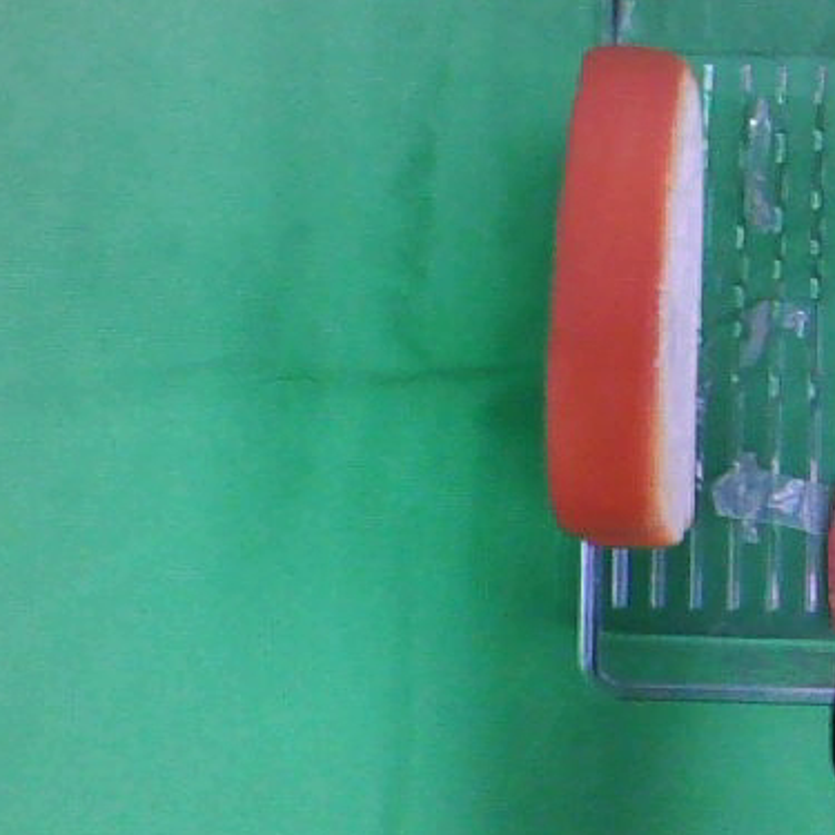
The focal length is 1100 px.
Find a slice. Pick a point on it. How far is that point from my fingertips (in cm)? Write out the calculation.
Where the fingertips would meet: at (396, 678), depth ≈ 12.1 cm
Slice: at (620, 393), depth ≈ 19.7 cm
Forward = object depth − fingertip depth = 19.7 − 12.1 = 7.6 cm
Right of the fingertips ≈ 4.0 cm
Down from the fingertips ≈ -3.1 cm
Straight-line distance = √(forward² + right² + down²) = √(7.6² + 4.0² + (-3.1)²) = 9.1 cm
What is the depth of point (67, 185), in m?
0.330
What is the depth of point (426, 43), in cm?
33.2
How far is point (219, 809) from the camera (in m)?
0.320
